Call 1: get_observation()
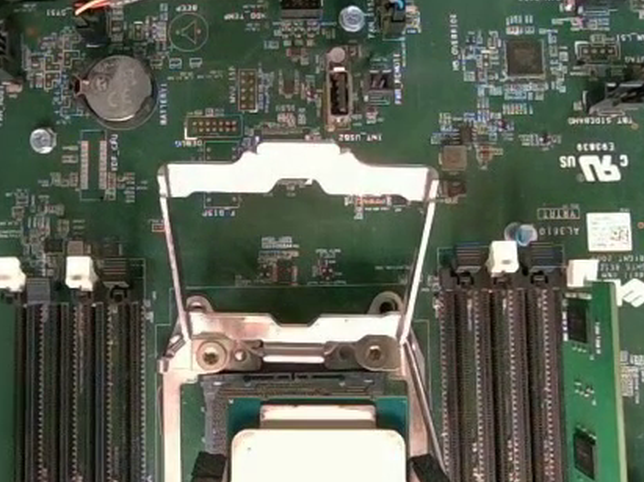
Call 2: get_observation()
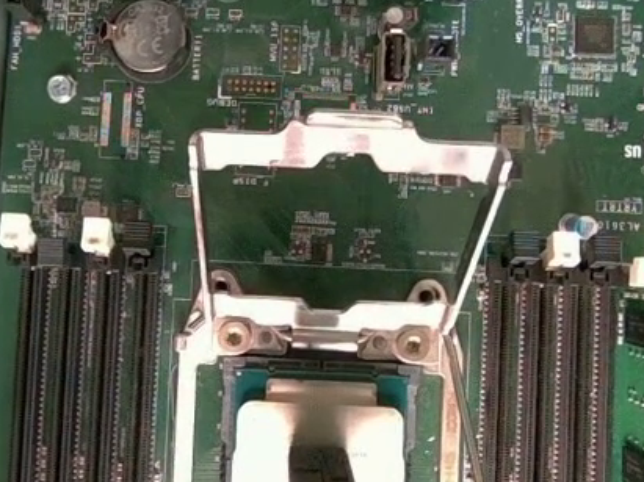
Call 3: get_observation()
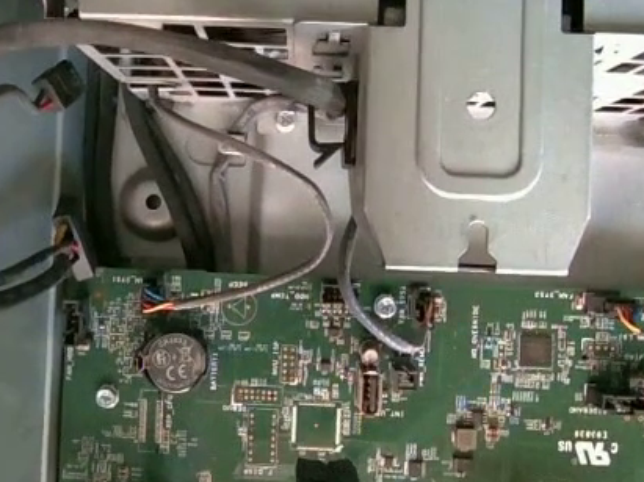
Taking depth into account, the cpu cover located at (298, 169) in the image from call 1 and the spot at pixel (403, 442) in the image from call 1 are 6.9 cm apart.
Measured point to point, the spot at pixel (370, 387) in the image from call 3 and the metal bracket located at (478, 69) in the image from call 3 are 11.1 cm apart.
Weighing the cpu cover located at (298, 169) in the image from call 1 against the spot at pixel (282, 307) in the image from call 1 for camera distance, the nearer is the cpu cover located at (298, 169) in the image from call 1.
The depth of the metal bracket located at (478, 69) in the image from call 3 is 13.3 cm.
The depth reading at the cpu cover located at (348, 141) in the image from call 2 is 11.8 cm.
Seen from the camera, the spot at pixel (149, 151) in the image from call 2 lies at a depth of 16.6 cm.
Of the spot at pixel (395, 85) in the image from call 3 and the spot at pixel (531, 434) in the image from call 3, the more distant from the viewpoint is the spot at pixel (531, 434) in the image from call 3.
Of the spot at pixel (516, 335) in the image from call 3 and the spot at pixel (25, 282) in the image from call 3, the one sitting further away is the spot at pixel (516, 335) in the image from call 3.
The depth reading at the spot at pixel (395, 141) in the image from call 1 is 18.7 cm.
